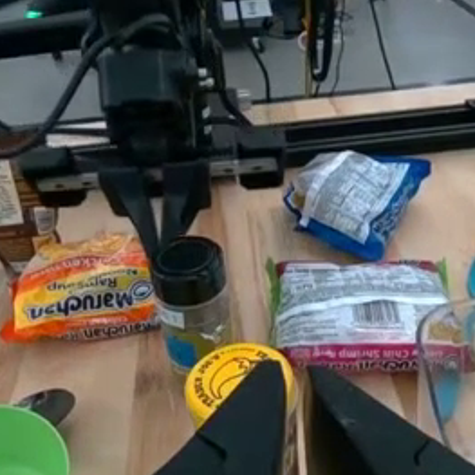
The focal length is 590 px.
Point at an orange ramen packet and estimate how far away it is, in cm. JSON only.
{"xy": [82, 291], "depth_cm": 44.5}
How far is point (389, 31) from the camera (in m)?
3.89
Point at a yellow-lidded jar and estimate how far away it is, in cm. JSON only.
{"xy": [226, 365], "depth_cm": 26.9}
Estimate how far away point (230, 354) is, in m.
0.27
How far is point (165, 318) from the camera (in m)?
0.36
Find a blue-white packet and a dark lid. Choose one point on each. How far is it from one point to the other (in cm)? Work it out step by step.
Blue-white packet: pixel (351, 192), depth: about 49.4 cm
Dark lid: pixel (190, 279), depth: about 33.1 cm
Gap across the image: about 14.2 cm
Depth gap = 49.4 - 33.1 = 16.3 cm
Total distance = sqrt(gap across the image^2 + depth gap^2) = sqrt(14.2^2 + 16.3^2) = 21.6 cm
